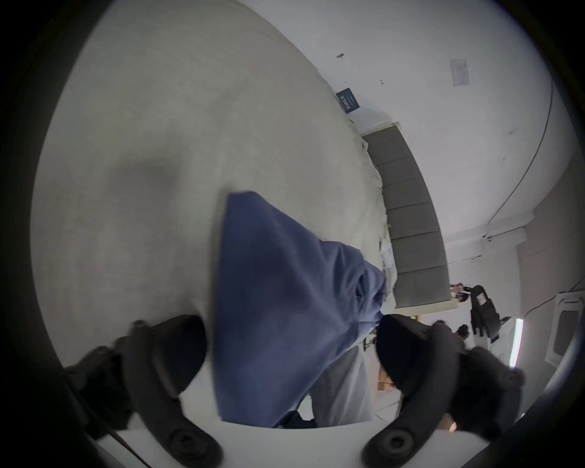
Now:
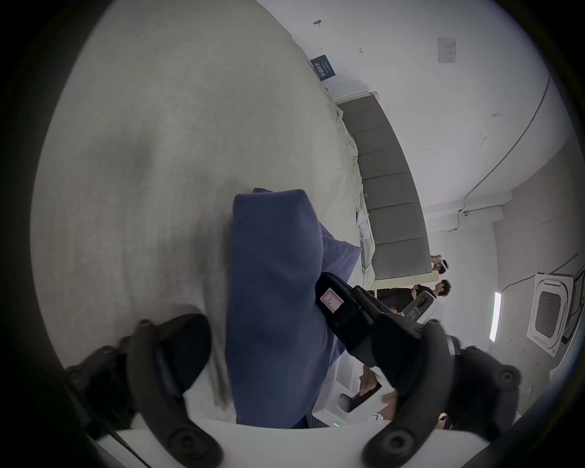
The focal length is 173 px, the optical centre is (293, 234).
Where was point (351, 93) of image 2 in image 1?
[375, 124]
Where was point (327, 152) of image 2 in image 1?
[353, 186]
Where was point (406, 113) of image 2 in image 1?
[428, 141]
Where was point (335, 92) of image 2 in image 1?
[360, 124]
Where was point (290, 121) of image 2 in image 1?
[323, 161]
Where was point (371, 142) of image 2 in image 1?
[394, 173]
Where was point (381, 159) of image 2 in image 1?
[403, 190]
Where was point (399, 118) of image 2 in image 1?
[421, 147]
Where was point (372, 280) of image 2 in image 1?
[392, 307]
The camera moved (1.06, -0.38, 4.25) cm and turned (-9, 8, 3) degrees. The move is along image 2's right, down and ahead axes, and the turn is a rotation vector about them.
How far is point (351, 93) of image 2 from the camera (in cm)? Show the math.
Match in image 1: (375, 124)
Lens distortion: too large to triangulate
Estimated depth ≈ 90.1 cm
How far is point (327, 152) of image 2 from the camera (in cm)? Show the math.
Match in image 1: (353, 186)
Lens distortion: too large to triangulate
Estimated depth ≈ 39.5 cm
